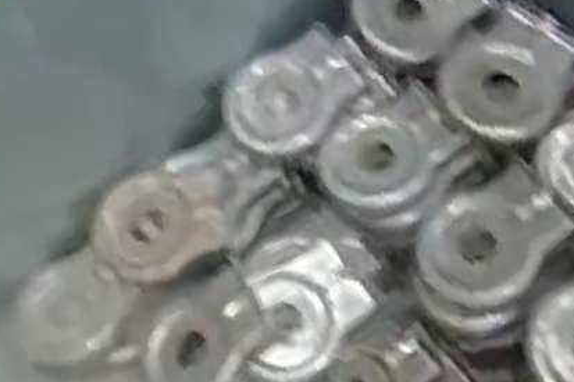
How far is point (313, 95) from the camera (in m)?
0.84
